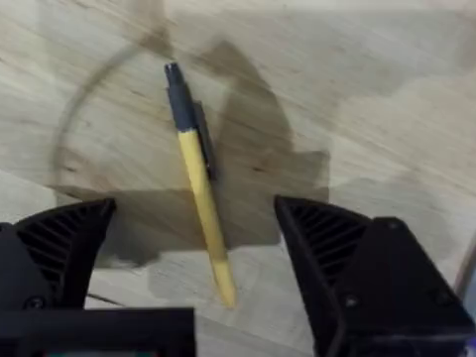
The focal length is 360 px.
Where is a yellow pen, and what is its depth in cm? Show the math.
Position in the image: (200, 188)
Edge pixels: (176, 64), (232, 306)
Apparent size = sqrt((232 - 176)^2 + (306 - 64)^2) = 248 px
Real size: about 14.4 cm
Depth = focal length * real size / apparent size = 360 * 14.4 / 248 = 20.9 cm
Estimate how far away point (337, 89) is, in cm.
19.0
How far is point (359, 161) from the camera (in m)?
0.202
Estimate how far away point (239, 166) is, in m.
0.201
